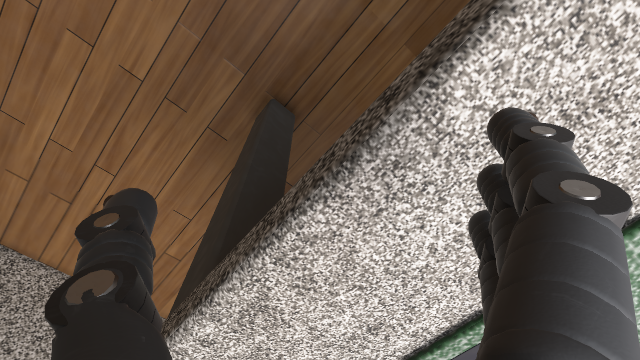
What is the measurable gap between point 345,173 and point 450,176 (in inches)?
2.46

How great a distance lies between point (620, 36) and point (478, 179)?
10.8cm

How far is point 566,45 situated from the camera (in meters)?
0.159

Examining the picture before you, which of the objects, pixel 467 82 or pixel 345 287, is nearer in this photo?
pixel 467 82

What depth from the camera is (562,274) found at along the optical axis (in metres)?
0.050

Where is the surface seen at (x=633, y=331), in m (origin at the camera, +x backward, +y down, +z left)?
(-0.045, 0.021, -0.043)

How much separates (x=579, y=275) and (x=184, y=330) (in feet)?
0.939

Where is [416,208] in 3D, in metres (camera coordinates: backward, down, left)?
(-0.207, 0.018, -0.061)

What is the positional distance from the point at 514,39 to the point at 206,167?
3.360 ft

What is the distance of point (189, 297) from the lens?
295 millimetres

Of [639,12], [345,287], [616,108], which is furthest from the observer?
[345,287]

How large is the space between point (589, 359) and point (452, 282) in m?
0.219

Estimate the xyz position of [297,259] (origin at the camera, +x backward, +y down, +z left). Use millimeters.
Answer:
(-227, 55, 16)

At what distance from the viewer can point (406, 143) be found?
18.4 cm

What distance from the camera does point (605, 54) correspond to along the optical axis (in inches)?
6.34

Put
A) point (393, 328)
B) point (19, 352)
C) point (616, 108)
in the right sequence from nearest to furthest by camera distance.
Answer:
1. point (616, 108)
2. point (393, 328)
3. point (19, 352)

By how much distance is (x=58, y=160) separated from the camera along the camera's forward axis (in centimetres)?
104.9

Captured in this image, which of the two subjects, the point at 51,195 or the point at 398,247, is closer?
the point at 398,247

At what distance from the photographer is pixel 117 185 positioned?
3.607 ft

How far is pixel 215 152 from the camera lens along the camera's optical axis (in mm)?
1043

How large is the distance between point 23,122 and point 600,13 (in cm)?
131.9

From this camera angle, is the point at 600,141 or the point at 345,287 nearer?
the point at 600,141

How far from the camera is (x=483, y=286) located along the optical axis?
114mm
